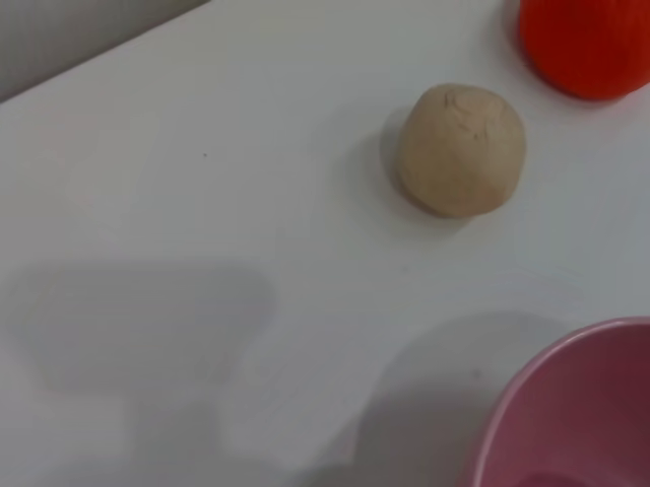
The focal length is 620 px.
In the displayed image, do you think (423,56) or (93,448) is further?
(423,56)

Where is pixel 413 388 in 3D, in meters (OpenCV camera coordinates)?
(0.039, 0.057, 0.251)

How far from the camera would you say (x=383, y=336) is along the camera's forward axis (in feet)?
0.849

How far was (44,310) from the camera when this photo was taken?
0.794 ft

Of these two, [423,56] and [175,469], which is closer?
[175,469]

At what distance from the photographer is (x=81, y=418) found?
8.90 inches

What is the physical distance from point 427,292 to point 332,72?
0.127 m

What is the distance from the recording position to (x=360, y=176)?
29.4 centimetres

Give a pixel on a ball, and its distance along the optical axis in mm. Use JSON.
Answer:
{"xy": [462, 151], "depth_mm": 258}

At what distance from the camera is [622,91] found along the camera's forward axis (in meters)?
0.325

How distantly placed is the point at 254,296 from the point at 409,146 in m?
0.095

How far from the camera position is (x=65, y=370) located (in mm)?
233

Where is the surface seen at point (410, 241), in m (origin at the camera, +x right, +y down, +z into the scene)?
(0.042, -0.002, 0.281)

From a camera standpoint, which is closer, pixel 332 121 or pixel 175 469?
pixel 175 469

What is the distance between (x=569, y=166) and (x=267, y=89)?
0.157 metres

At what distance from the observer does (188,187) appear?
0.277m

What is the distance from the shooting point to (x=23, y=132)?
0.910 ft

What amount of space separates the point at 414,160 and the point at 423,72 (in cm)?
8.1
